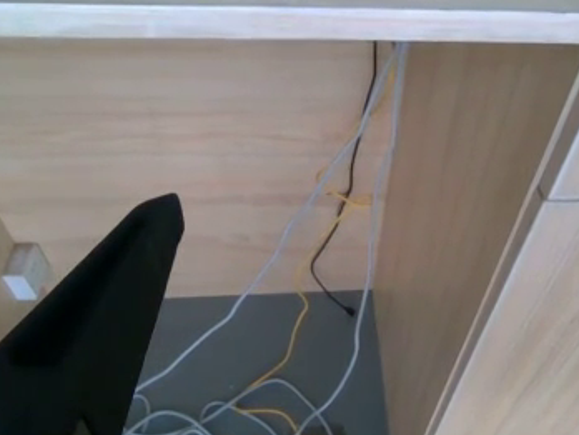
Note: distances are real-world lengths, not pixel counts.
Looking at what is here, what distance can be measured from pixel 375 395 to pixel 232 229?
46.4 centimetres

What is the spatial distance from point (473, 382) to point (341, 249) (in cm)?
61.0

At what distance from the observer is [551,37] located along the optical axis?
1.001 ft

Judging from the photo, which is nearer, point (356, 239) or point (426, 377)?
point (426, 377)

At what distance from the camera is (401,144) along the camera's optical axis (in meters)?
0.918

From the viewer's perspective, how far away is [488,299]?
51.2 cm

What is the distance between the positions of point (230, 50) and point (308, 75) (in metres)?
0.128

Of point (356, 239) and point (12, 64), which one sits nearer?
point (12, 64)

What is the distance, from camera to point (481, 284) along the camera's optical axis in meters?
0.516

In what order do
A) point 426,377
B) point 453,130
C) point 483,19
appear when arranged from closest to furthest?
point 483,19 → point 453,130 → point 426,377

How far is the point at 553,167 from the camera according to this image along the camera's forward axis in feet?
1.256

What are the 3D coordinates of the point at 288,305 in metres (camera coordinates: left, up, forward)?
(-0.005, -0.210, 1.316)

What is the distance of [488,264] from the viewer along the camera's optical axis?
49.9 centimetres

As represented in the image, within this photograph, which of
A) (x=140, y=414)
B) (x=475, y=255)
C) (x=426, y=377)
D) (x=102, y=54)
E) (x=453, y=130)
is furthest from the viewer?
(x=140, y=414)

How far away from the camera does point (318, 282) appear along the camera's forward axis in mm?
1305

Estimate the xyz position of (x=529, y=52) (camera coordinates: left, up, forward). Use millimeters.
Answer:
(-185, 126, 414)

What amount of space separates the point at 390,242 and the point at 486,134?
22.03 inches

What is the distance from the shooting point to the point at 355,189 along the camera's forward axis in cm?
108.4

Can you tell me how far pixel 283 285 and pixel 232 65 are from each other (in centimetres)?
57.6

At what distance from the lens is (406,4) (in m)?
0.304

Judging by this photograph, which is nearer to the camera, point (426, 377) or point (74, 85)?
point (426, 377)

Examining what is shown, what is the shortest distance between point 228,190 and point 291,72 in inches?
11.43

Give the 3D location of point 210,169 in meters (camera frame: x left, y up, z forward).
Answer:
(0.140, 0.086, 1.069)
